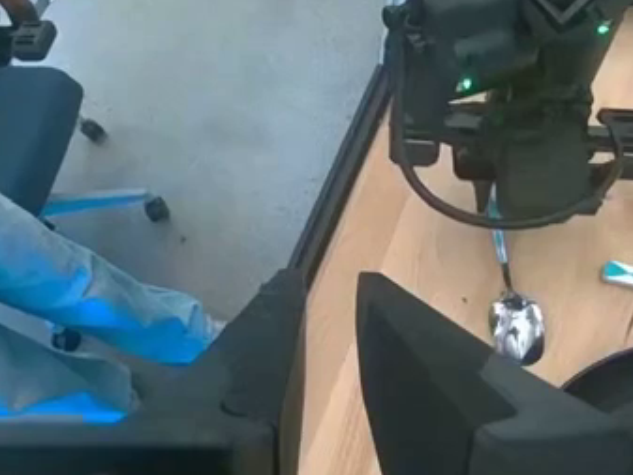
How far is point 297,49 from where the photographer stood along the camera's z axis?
1.76 m

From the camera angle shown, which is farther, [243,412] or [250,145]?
[250,145]

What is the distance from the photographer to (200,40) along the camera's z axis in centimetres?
187.3

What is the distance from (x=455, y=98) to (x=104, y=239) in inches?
57.00

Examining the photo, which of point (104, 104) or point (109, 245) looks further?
point (104, 104)

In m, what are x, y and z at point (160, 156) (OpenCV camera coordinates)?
(-0.447, -0.231, 1.706)

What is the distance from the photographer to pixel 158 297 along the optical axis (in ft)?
4.37

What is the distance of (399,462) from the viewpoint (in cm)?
8.4

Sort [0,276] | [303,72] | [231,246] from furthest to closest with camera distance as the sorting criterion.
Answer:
[303,72]
[231,246]
[0,276]

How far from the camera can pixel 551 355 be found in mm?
453

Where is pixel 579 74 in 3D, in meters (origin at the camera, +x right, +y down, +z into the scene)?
(0.152, -0.095, 0.360)

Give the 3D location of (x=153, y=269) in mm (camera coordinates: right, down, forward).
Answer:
(-424, 82, 1554)

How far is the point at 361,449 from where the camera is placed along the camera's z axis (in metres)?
0.46

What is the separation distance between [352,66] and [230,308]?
29.38 inches

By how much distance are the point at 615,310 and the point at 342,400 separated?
0.686 feet

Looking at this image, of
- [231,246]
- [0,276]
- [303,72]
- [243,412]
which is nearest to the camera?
[243,412]

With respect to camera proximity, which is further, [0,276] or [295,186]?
[295,186]

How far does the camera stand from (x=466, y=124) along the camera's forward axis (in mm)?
405

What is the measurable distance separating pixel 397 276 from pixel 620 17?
0.821ft

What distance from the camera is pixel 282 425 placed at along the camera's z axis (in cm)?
6.6

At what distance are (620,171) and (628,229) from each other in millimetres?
121

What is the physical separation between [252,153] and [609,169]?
4.336 ft

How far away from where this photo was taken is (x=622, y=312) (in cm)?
45.5
